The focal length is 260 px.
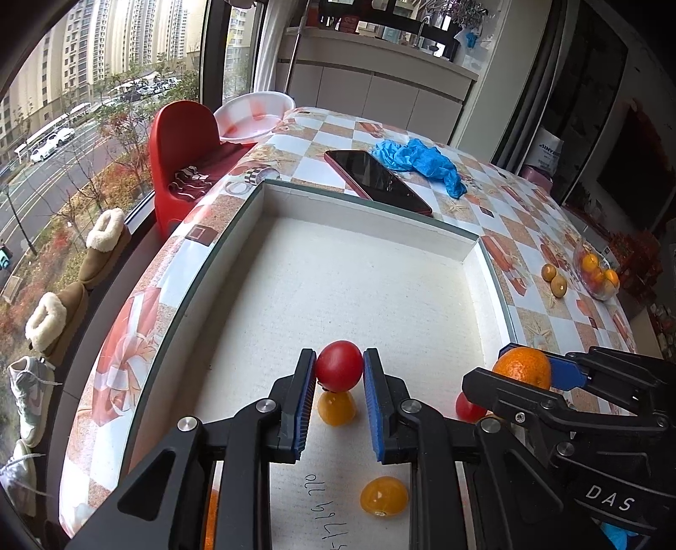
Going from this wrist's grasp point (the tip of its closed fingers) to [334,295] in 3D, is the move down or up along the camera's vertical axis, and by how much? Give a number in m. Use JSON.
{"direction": "up", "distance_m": 0.031}

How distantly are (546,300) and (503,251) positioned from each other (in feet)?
0.28

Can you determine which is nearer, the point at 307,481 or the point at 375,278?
the point at 307,481

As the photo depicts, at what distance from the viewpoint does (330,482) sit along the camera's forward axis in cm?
10.8

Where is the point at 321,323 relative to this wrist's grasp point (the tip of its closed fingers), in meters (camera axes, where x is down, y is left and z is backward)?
(-0.013, 0.012, -0.038)

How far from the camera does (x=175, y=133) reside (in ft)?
1.90

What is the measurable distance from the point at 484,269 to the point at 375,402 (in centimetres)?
17.7

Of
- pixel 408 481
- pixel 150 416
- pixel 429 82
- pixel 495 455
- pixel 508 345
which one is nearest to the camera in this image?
pixel 495 455

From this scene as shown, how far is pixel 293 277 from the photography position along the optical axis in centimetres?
18.8

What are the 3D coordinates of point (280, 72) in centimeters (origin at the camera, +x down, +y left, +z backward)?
(-126.9, 35.4, -110.1)

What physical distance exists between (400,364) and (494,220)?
301mm

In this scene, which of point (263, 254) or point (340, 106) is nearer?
point (263, 254)

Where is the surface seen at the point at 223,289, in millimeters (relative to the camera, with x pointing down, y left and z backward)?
(0, 82, -168)

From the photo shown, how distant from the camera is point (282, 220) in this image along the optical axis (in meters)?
0.23

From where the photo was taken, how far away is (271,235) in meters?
0.21

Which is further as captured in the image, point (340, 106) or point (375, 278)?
point (340, 106)

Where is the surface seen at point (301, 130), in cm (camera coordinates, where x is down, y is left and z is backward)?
(-27.2, 6.8, -38.5)

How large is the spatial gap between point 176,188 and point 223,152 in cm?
26.4

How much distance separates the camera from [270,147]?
319 mm

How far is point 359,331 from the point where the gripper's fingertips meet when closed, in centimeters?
4.3

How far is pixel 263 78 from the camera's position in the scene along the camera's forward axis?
111.5cm

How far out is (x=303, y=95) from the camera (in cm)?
124.0

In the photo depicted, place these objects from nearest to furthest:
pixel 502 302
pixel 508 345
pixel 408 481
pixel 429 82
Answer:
pixel 408 481 < pixel 508 345 < pixel 502 302 < pixel 429 82

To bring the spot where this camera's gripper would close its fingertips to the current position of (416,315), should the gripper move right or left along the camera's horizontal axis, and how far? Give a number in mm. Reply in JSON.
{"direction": "right", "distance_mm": 57}

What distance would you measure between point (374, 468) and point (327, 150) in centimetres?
36.8

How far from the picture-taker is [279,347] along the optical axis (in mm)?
152

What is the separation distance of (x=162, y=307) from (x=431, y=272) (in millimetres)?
218
